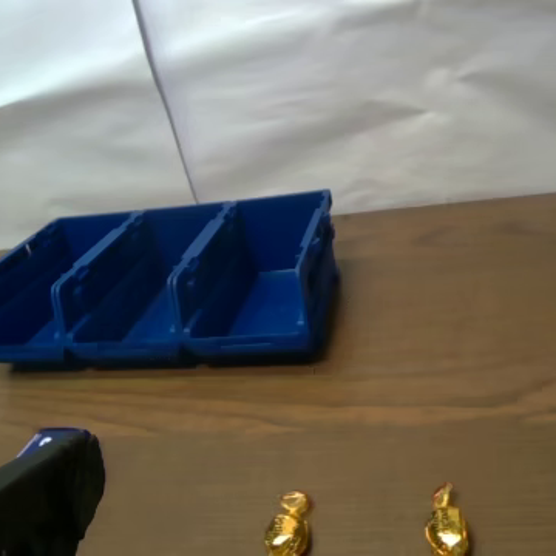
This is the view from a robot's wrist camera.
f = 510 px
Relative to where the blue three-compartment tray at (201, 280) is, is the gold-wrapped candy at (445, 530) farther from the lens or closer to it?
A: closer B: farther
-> A
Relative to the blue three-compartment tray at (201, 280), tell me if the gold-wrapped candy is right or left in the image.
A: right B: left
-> A
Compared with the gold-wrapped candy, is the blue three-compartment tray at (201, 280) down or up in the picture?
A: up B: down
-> A
